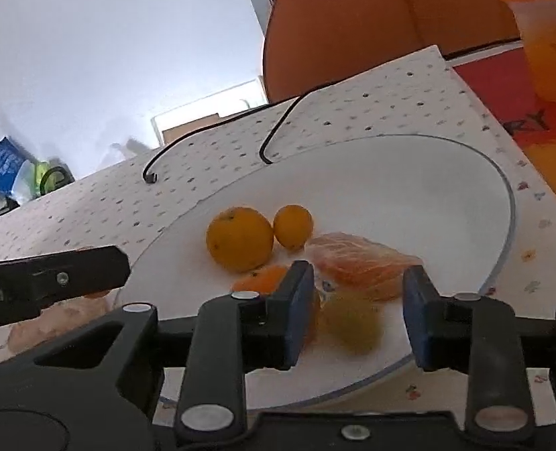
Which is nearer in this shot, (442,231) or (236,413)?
(236,413)

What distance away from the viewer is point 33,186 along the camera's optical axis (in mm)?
1872

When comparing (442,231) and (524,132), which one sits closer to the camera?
(442,231)

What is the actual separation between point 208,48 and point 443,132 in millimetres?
1514

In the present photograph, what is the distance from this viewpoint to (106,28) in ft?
5.597

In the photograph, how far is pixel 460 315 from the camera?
95 mm

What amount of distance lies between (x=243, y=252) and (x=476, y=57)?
378 millimetres

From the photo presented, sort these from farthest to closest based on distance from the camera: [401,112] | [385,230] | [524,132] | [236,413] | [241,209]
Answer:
[401,112] > [524,132] > [241,209] > [385,230] > [236,413]

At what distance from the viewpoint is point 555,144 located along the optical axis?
293mm

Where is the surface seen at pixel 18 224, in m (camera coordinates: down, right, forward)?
(0.010, -0.347, 0.607)

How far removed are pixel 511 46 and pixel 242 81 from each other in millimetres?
1373

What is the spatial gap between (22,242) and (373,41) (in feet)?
1.826

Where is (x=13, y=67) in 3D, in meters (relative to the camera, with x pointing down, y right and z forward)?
(-0.603, -1.125, 1.811)

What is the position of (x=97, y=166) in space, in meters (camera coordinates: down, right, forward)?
(-0.223, -0.754, 1.985)

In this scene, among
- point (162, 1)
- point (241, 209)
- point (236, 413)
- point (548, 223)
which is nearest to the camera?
point (236, 413)

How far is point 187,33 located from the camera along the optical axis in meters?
1.693

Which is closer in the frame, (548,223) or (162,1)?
(548,223)

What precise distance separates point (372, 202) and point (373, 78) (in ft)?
0.919

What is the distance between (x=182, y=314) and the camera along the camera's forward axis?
0.268 m

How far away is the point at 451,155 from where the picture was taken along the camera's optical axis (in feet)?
0.835

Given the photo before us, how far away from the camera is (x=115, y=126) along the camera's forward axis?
1897mm

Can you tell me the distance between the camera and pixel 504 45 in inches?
19.67

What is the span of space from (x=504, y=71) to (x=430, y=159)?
236 millimetres
